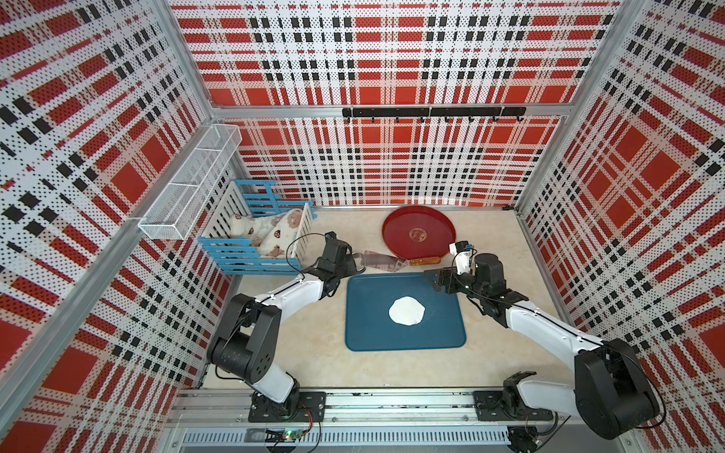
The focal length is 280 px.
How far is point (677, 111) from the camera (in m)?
0.619
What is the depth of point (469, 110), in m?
0.884
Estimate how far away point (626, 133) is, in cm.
74.6
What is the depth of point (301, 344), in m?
0.859
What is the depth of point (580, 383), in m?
0.439
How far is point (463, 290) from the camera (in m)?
0.750
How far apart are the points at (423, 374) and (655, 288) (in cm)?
62.4
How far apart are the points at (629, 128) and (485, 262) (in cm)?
54.6
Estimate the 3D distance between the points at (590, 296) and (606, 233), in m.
0.211
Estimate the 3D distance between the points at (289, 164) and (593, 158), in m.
1.063
